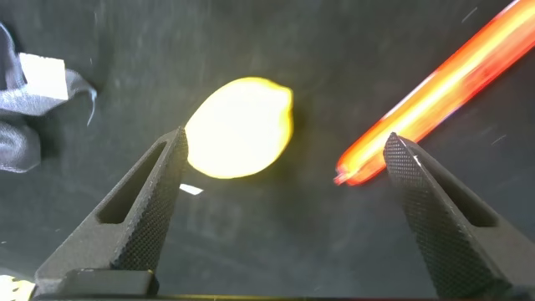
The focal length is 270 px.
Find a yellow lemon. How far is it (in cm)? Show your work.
Position in the image: (240, 124)
Opposite edges: (237, 80), (240, 176)
Span in pixels = √((240 - 237)² + (176 - 80)²) = 96 px
Real span ≈ 6.6 cm
Depth = focal length × real span / span in pixels = 270 × 6.6 / 96 = 18.6 cm
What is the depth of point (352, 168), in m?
0.202
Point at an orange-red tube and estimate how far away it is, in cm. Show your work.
Position in the image: (504, 40)
Opposite edges: (425, 79), (453, 112)
Span in pixels = √((453 - 425)² + (112 - 79)²) = 43 px
Real span ≈ 2.8 cm
Depth = focal length × real span / span in pixels = 270 × 2.8 / 43 = 17.6 cm
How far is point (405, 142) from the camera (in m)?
0.114
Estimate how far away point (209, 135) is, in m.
0.183
